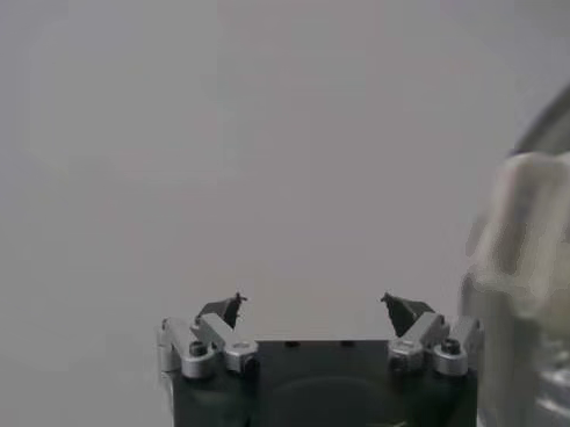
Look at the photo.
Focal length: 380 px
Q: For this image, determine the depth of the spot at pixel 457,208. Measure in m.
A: 0.578 m
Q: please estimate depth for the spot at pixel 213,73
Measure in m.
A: 0.575 m
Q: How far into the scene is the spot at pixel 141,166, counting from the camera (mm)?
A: 541 mm
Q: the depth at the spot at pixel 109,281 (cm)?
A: 51.0 cm
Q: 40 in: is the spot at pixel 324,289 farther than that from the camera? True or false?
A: false
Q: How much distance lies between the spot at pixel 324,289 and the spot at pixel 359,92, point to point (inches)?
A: 12.1 in
